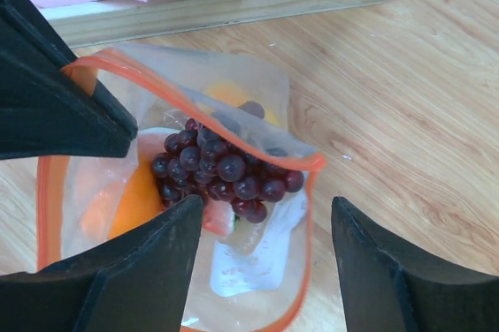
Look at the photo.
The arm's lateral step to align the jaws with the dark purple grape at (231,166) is 0.027 m to the left.
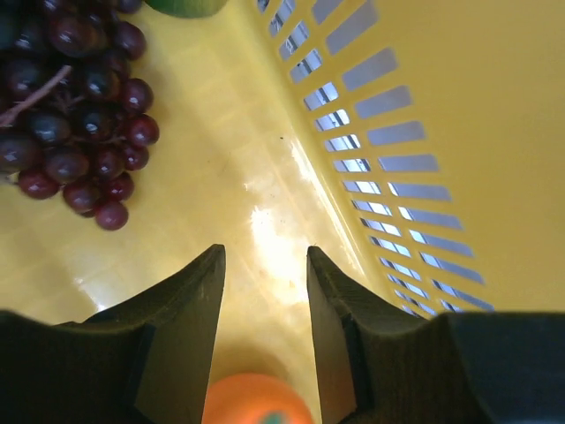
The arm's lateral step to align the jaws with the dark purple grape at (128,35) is 0.074 m to the left.
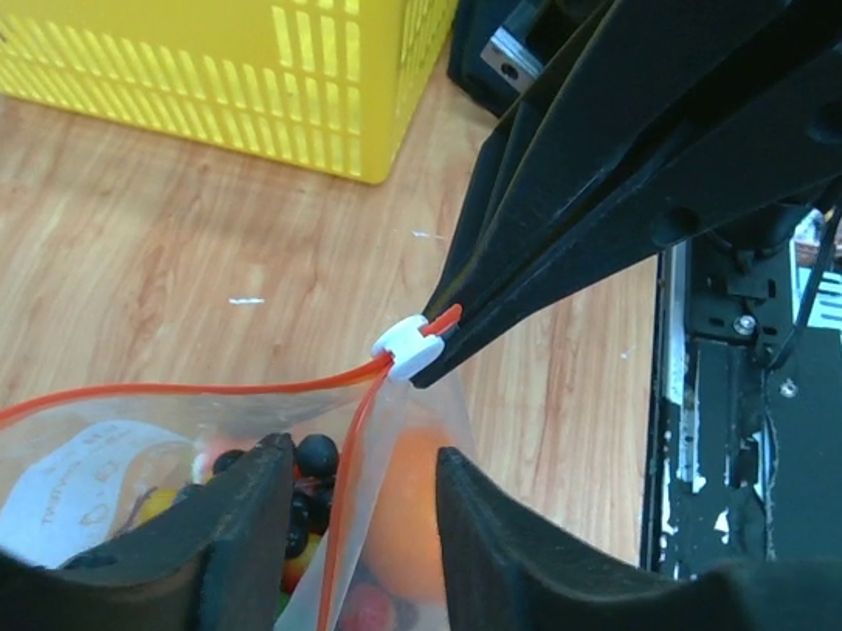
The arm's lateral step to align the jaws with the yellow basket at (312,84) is 0.040 m to the left.
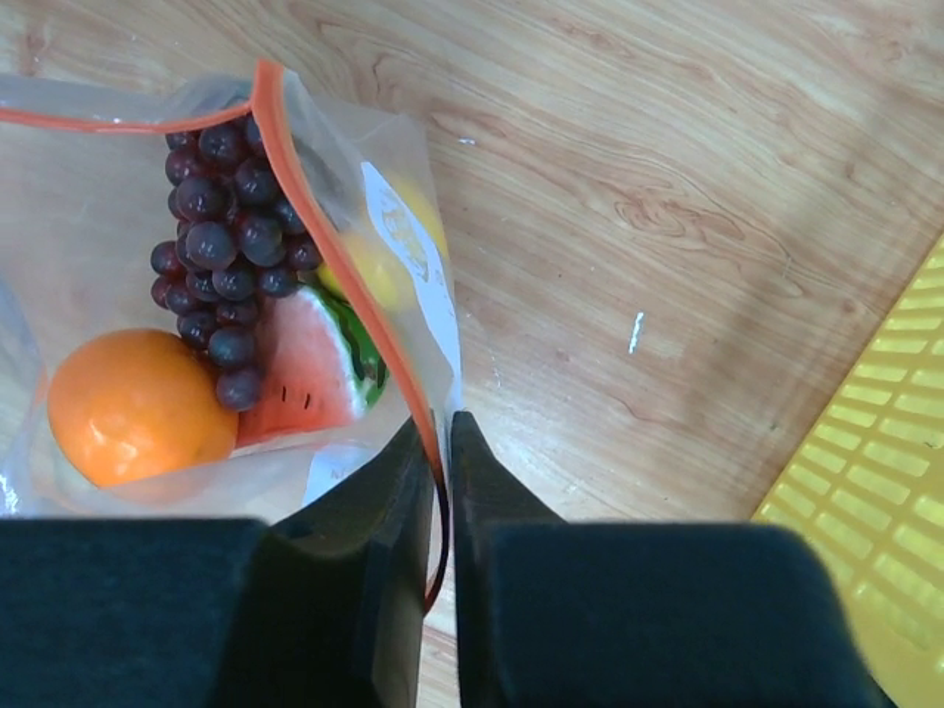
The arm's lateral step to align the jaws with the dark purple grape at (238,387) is 0.092 m to the left.
